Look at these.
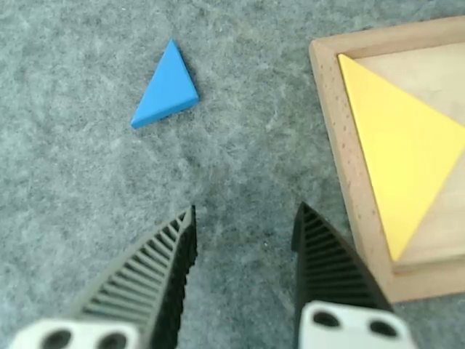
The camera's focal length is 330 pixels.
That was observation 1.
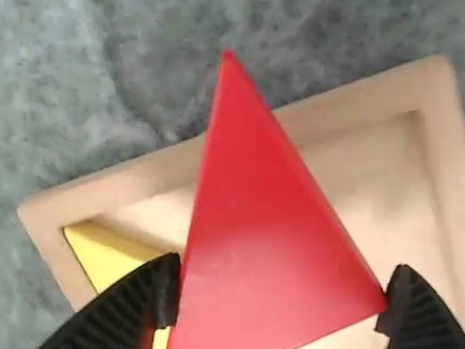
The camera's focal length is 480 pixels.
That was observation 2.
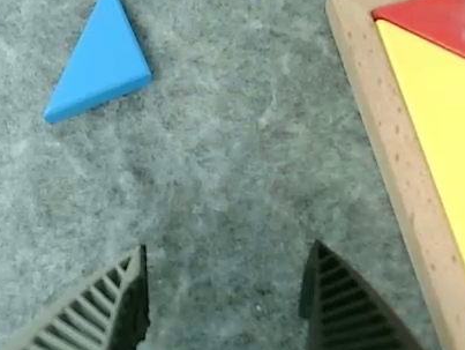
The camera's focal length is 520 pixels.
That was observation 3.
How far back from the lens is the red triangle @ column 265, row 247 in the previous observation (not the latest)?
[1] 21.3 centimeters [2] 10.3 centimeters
[2]
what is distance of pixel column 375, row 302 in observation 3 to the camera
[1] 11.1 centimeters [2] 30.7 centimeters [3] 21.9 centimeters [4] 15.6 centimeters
[1]
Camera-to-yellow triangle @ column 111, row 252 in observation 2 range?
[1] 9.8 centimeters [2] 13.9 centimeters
[2]
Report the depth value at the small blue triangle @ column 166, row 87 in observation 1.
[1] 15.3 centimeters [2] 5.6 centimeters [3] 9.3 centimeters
[1]
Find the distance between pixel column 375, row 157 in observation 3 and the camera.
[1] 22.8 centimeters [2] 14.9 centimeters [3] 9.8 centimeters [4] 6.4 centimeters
[2]
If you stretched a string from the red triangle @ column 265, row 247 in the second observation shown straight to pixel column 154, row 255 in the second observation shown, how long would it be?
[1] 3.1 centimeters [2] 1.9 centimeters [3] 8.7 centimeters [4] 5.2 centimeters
[4]
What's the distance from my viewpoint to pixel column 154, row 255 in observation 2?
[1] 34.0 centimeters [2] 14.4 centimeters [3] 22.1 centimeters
[2]
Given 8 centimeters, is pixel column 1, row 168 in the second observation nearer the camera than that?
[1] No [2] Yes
[1]
